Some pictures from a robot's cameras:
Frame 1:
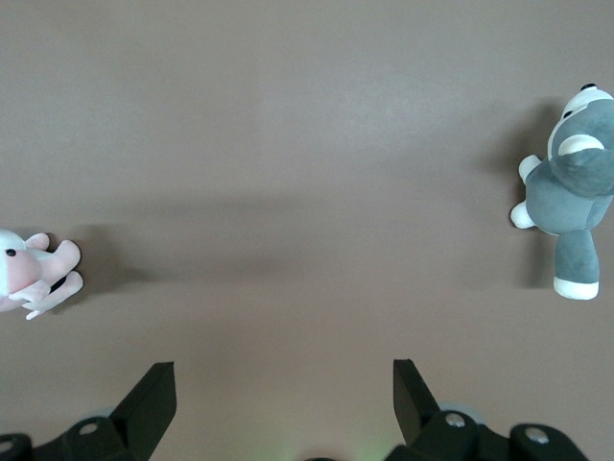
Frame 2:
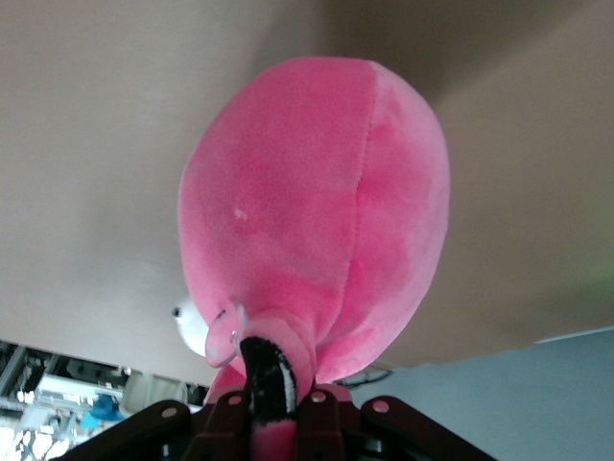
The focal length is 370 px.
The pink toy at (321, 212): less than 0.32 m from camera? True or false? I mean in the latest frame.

True.

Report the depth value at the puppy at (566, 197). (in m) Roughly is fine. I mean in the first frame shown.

Depth: 0.49 m.

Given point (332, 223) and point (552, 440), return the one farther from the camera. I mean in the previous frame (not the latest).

Point (332, 223) lies farther out.

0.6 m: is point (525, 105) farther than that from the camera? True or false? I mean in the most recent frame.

False.

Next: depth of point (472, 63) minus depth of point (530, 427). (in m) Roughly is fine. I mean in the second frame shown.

About -0.48 m.

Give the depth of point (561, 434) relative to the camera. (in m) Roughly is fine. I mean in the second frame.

0.73 m from the camera.

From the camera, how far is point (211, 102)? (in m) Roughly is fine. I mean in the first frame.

It's about 0.56 m away.

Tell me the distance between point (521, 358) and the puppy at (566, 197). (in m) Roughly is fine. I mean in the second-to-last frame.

My estimate is 0.30 m.

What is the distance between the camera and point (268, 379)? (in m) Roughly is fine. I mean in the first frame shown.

Roughly 0.66 m.

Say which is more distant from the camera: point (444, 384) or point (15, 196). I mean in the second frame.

Point (444, 384) is more distant.

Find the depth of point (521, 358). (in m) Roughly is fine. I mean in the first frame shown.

That's 0.64 m.

